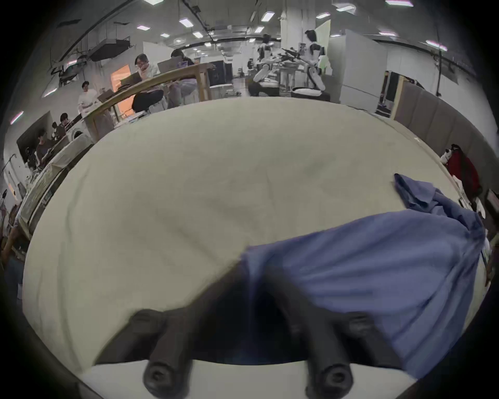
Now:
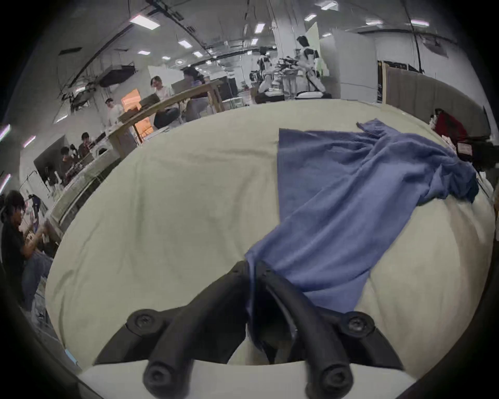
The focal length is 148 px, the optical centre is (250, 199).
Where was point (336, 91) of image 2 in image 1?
[336, 92]
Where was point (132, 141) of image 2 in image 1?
[110, 123]
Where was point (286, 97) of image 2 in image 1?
[281, 90]
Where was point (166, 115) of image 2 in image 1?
[147, 97]
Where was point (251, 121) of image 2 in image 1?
[221, 128]
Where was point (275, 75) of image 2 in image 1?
[273, 66]
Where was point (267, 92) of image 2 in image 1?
[261, 82]
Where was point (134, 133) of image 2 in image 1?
[113, 114]
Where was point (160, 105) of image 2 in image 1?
[142, 85]
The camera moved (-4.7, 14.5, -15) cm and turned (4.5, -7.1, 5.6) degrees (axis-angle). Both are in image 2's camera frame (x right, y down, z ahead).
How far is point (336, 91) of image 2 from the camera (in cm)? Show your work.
Match in image 1: (336, 92)
Lens distortion: too large to triangulate
Estimated depth ~ 219.1 cm
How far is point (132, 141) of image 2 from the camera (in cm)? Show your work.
Match in image 1: (110, 123)
Lens distortion: too large to triangulate
Estimated depth ~ 187.4 cm
